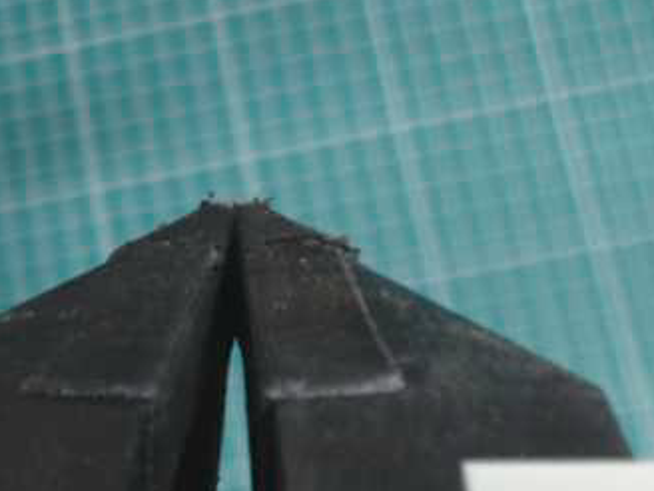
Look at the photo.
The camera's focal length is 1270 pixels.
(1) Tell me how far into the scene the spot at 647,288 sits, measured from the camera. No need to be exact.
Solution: 391 millimeters.
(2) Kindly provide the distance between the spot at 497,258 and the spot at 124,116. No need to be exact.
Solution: 128 millimeters.
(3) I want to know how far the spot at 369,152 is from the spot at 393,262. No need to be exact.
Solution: 36 millimeters.
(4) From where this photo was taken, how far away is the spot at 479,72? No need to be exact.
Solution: 404 millimeters.
